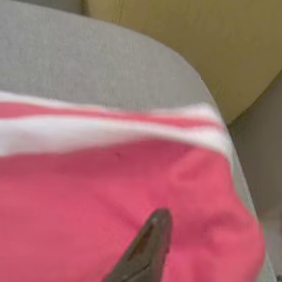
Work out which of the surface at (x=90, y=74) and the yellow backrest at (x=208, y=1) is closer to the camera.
The surface at (x=90, y=74)
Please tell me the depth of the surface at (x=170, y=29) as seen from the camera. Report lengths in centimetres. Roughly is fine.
41 centimetres
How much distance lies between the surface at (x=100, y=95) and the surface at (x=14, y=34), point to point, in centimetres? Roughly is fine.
8 centimetres
